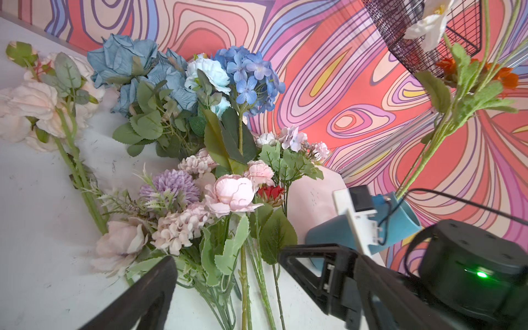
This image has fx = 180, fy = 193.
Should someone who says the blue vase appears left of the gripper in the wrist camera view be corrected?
yes
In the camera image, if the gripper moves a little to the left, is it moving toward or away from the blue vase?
away from
